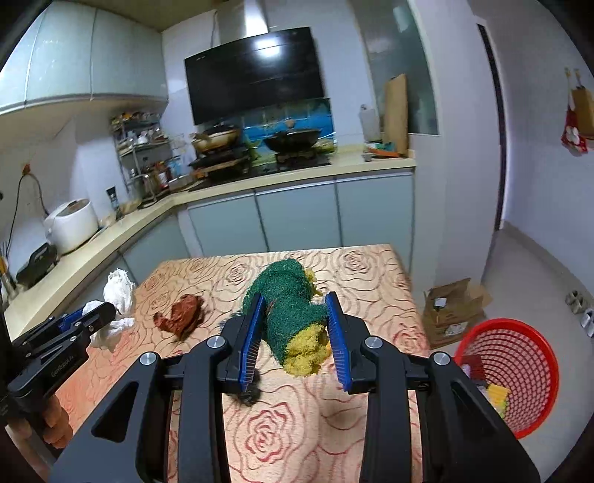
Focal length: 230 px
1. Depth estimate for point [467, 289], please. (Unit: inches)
It's 33.5 in away.
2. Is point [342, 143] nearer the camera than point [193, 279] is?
No
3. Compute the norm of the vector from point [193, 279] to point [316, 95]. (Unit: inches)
Roughly 48.6 in in a straight line.
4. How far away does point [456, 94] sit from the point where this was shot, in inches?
I'd say 20.4 in.
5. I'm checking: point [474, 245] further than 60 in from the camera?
No
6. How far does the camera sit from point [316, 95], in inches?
46.0 in or so.
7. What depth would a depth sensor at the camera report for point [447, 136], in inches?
Roughly 23.6 in.
